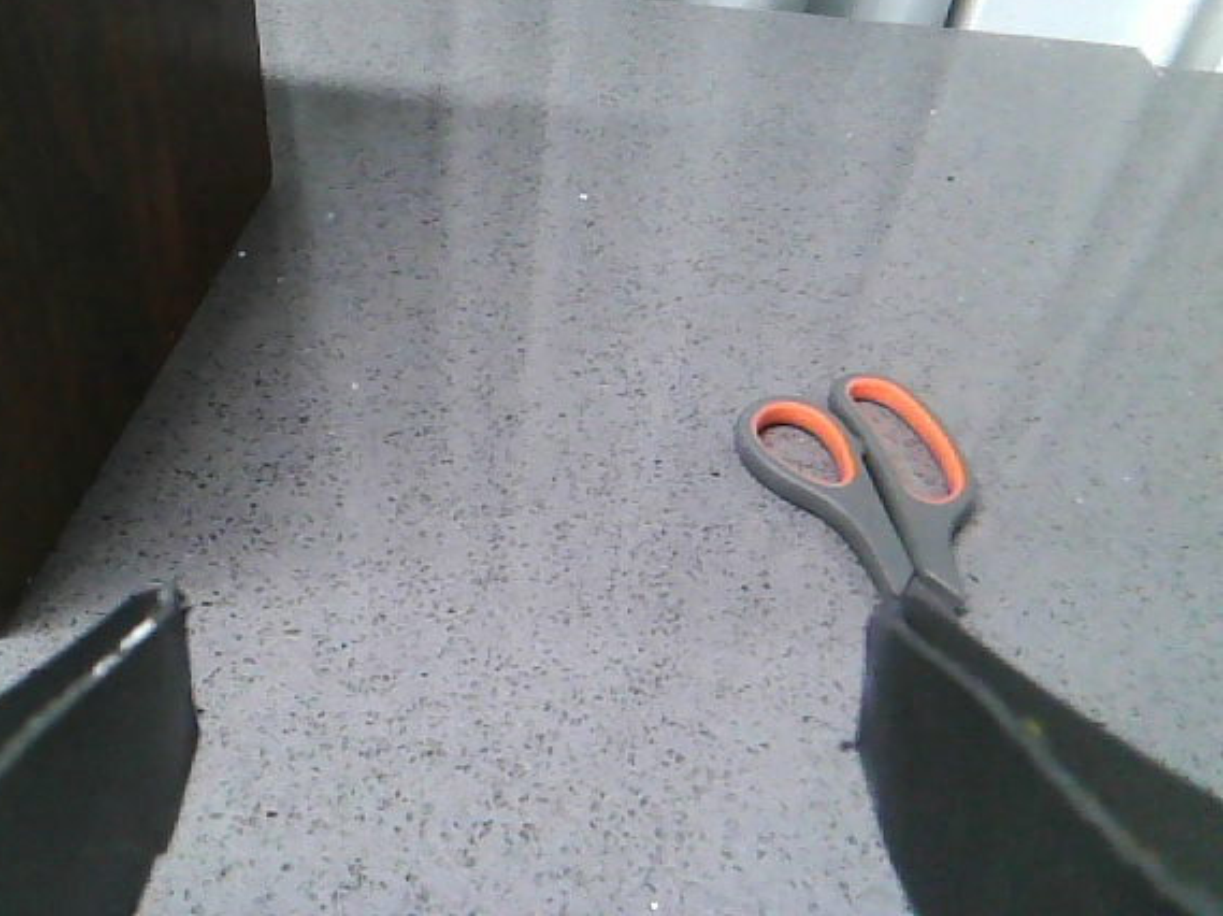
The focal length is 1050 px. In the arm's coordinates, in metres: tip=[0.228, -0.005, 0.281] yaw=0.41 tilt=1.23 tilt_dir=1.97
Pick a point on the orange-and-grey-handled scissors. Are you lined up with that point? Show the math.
Orange-and-grey-handled scissors: pixel (901, 530)
Where the gripper would land if lowered straight down: below the image
Offset right in the image ≈ 0.124 m
Offset up in the image ≈ 0.162 m
Image right, in the arm's axes = (cos(yaw), sin(yaw)) = (cos(0.41), sin(0.41)) = (0.917, 0.399)
Image up, in the arm's axes = (-sin(yaw), cos(yaw)) = (-0.399, 0.917)
Move = offset right * image right + offset up * image up = 0.124 * (0.917, 0.399) + 0.162 * (-0.399, 0.917) = (0.049, 0.198) m
Goal = tip + move = (0.228, -0.005) + (0.049, 0.198) = (0.277, 0.193) m
Length of the move = sqrt(0.049^2 + 0.198^2) = 0.204 m
Lined up (within 0.02 m)? 0.204 >= 0.02, so no
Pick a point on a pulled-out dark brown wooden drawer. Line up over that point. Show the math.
Pulled-out dark brown wooden drawer: pixel (59, 132)
Where the gripper would land if lowered straight down: below the image
Offset right in the image ≈ -0.128 m
Offset up in the image ≈ 0.198 m
Image right, in the arm's axes = (cos(yaw), sin(yaw)) = (cos(0.41), sin(0.41)) = (0.917, 0.399)
Image up, in the arm's axes = (-sin(yaw), cos(yaw)) = (-0.399, 0.917)
Move = offset right * image right + offset up * image up = -0.128 * (0.917, 0.399) + 0.198 * (-0.399, 0.917) = (-0.196, 0.130) m
Goal = tip + move = (0.228, -0.005) + (-0.196, 0.130) = (0.032, 0.125) m
Length of the move = sqrt((-0.196)^2 + 0.130^2) = 0.235 m
Lined up before moving (within 0.02 m)? 0.235 >= 0.02, so no
